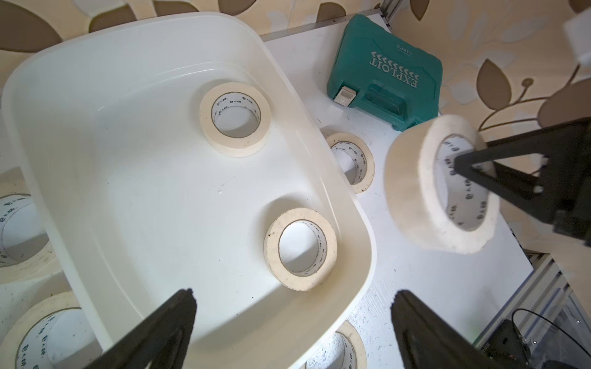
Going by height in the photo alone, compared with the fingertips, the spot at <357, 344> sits lower.
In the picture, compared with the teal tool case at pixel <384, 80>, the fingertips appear lower.
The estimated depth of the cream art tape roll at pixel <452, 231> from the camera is 17.0 cm.
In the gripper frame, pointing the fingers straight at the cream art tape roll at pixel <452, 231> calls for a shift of 13.1 cm to the right and 2.2 cm down.
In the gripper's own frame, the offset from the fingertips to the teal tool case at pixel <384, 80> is 18.5 cm to the right, 7.5 cm up and 40.2 cm forward.
